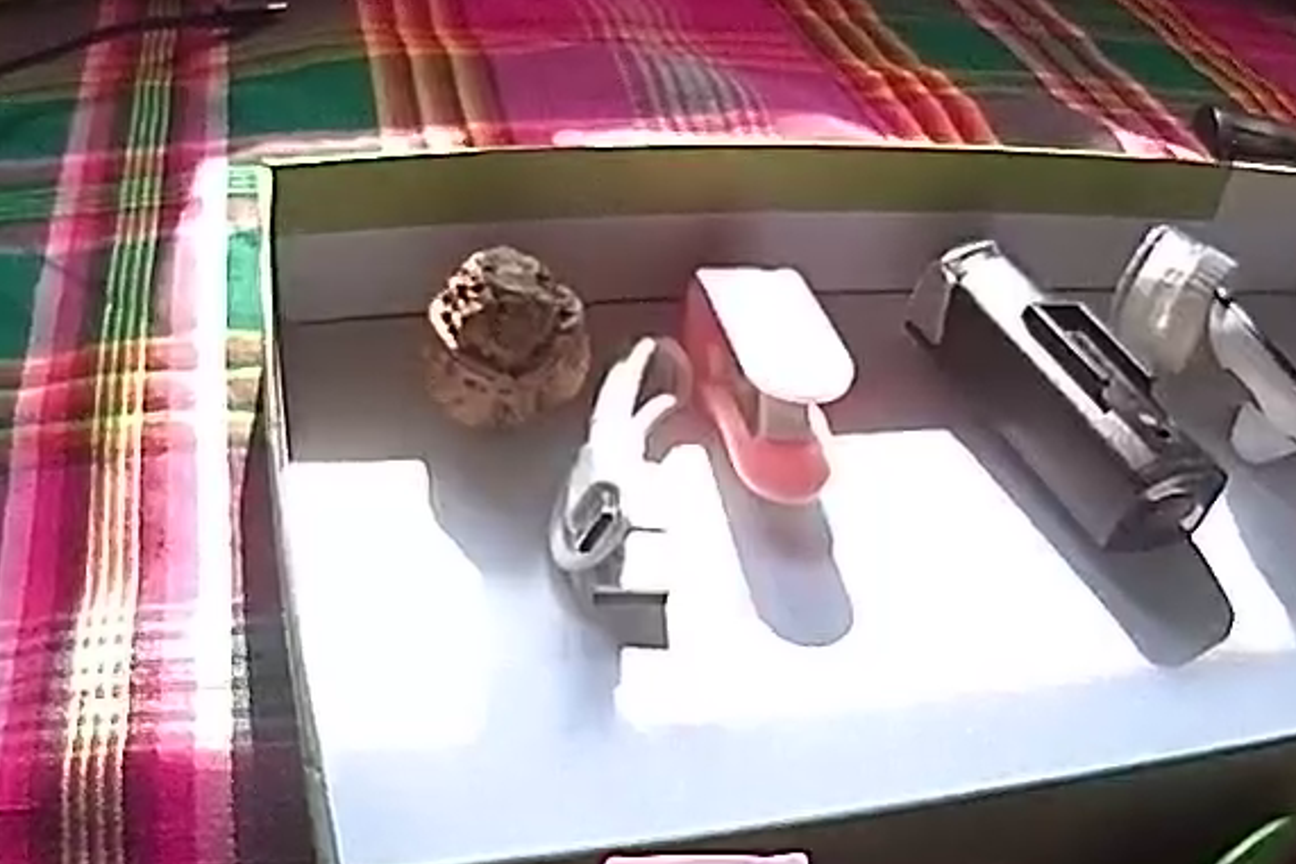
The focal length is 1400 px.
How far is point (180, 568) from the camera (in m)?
0.209
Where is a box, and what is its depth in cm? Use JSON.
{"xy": [899, 681], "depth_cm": 21.2}
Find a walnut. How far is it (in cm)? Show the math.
Position in the image: (507, 334)
Endpoints: (508, 248), (508, 427)
Apparent span = 427 − 248 = 179 px
Real span ≈ 2.9 cm
Depth = focal length × real span / apparent span = 1400 × 2.9 / 179 = 22.7 cm
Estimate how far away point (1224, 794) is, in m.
0.171
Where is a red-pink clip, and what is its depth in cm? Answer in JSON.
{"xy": [772, 366], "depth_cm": 22.2}
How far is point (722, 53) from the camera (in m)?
0.365
